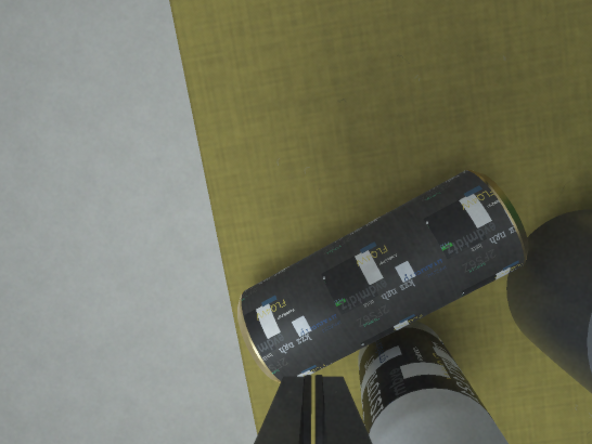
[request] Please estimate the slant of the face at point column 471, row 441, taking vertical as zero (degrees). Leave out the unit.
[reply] 24
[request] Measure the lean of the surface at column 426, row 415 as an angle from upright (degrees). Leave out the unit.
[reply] 22
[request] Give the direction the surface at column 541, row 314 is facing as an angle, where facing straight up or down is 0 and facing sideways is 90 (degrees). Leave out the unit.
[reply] 89
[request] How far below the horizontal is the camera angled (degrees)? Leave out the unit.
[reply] 82
